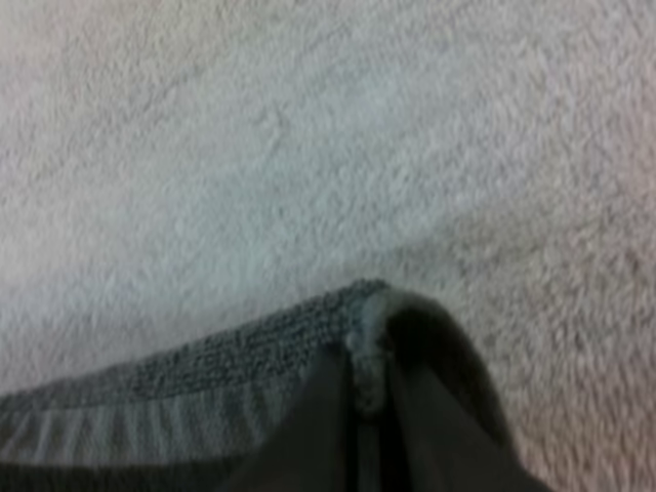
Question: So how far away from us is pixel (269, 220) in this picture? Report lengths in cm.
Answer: Pixel (269, 220) appears at a camera distance of 19.9 cm.

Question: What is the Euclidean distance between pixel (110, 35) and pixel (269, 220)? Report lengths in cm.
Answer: The direct distance between pixel (110, 35) and pixel (269, 220) works out to 11.3 cm.

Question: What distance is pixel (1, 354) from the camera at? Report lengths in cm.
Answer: The range from the camera to pixel (1, 354) is 26.5 cm.

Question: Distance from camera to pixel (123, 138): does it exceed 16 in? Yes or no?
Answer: No

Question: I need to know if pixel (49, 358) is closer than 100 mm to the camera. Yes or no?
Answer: No

